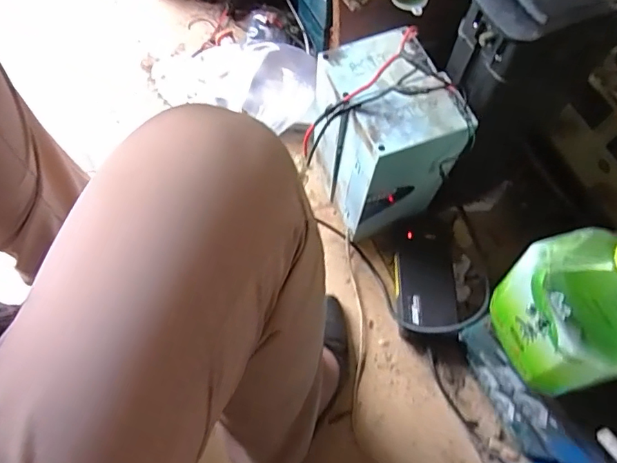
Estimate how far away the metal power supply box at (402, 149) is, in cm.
59.7
